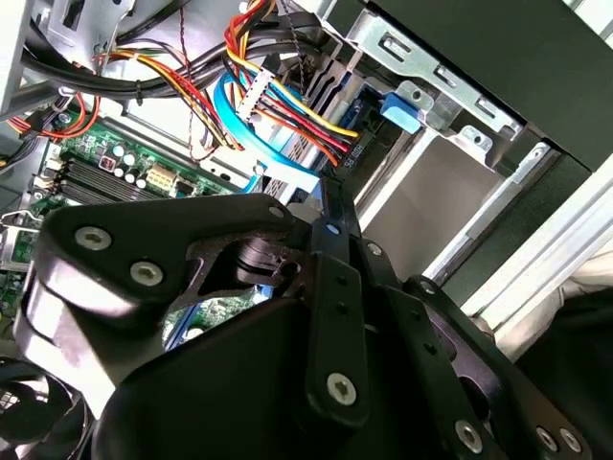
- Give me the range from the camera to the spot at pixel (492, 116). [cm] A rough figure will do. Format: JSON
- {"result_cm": 15}
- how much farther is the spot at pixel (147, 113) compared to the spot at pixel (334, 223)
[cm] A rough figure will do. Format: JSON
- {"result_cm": 16}
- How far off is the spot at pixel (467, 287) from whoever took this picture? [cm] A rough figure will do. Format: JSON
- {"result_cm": 19}
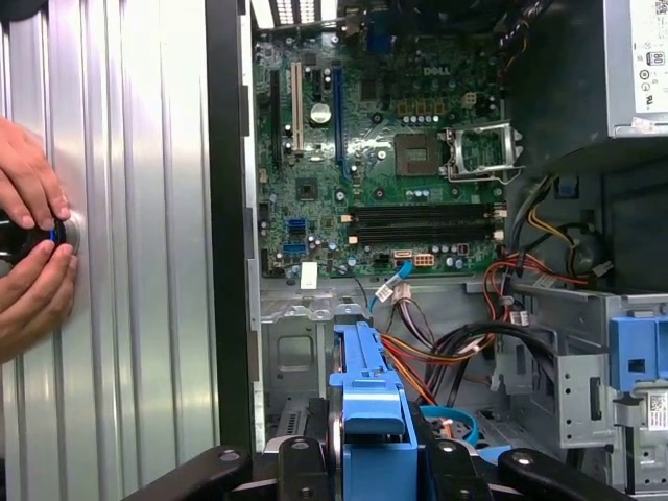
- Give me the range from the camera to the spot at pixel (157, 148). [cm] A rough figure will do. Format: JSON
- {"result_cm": 42}
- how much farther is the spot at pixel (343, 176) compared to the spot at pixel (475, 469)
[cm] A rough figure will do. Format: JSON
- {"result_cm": 30}
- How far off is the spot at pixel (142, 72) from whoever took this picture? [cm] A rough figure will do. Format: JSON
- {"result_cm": 42}
